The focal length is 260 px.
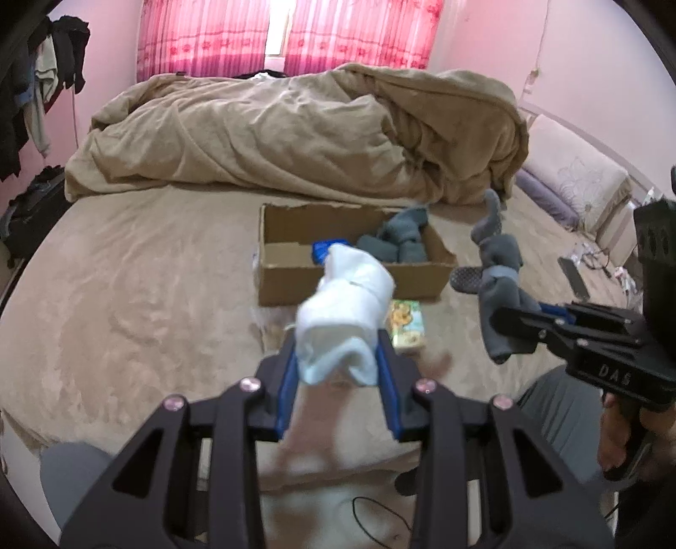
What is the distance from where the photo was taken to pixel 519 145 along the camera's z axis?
51.3cm

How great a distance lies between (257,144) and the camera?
449 mm

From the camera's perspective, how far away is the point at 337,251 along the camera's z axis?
146mm

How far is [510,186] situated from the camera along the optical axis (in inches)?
26.61

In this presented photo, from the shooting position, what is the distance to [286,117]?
451mm

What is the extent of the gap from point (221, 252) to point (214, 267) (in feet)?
0.11

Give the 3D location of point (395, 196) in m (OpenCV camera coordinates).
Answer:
(0.134, -0.176, 0.561)

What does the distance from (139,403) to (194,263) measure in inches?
8.14

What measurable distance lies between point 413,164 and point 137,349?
64.3cm

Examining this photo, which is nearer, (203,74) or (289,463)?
(289,463)

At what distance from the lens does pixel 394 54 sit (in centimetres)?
201.0

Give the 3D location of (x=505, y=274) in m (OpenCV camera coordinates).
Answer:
(0.117, 0.001, 0.152)

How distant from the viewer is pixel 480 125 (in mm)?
412

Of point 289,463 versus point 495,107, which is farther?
point 495,107

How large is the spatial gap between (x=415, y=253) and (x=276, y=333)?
0.730 ft

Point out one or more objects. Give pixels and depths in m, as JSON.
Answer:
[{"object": "cardboard box", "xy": [289, 286], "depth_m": 0.277}, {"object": "green illustrated packet", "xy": [406, 325], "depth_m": 0.294}, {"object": "heaped tan duvet", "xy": [296, 131], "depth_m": 0.452}]

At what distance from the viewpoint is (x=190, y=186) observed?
479 millimetres

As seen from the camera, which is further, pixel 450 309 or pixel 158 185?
pixel 158 185
